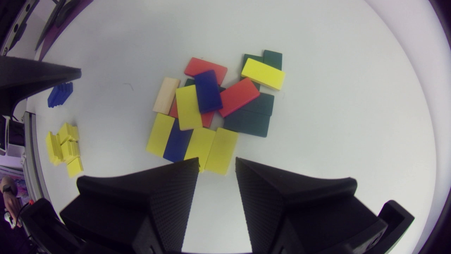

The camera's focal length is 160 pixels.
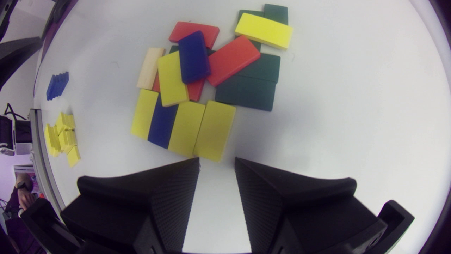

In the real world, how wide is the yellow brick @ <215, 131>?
2.2 centimeters
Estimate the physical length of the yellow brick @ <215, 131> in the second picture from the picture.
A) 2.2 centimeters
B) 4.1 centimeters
B) 4.1 centimeters
